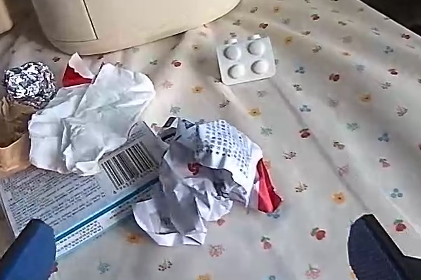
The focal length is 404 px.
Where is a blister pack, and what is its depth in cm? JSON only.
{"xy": [246, 60], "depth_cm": 29.6}
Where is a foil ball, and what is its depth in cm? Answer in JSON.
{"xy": [28, 84], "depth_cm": 29.3}
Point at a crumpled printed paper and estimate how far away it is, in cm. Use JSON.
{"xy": [204, 180], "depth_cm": 18.8}
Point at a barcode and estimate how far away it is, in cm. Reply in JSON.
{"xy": [131, 164], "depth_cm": 23.1}
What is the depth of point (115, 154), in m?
0.237
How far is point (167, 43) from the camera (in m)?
0.349
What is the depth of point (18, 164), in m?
0.225
